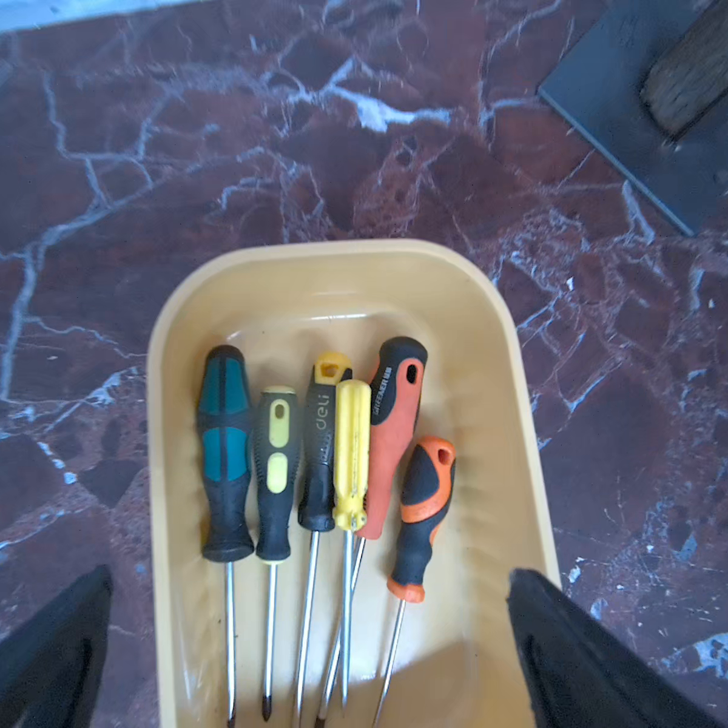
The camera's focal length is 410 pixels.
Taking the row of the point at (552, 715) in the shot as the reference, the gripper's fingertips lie above it.
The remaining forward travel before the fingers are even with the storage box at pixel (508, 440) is 9 centimeters.
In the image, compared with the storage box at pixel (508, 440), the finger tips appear lower.
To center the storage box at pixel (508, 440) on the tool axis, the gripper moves 9 centimeters right and 3 centimeters down.
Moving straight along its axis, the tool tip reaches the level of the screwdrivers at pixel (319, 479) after 10 centimeters.
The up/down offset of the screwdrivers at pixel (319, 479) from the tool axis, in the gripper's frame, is 6 centimeters down.
